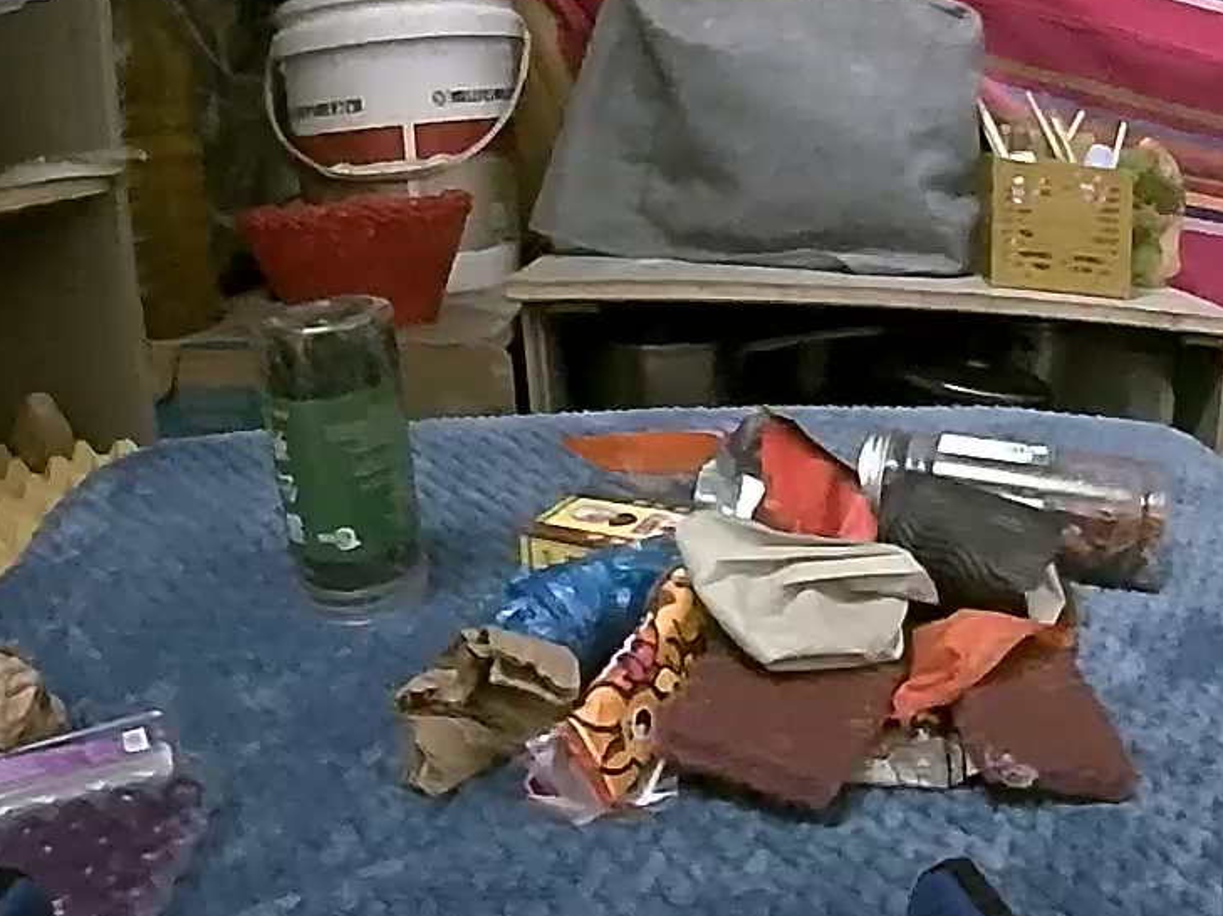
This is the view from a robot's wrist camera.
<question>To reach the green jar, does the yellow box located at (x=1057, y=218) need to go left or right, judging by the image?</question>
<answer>left</answer>
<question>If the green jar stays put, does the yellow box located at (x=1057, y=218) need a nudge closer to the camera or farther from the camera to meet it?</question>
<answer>closer</answer>
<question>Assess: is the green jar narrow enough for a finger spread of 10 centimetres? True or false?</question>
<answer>true</answer>
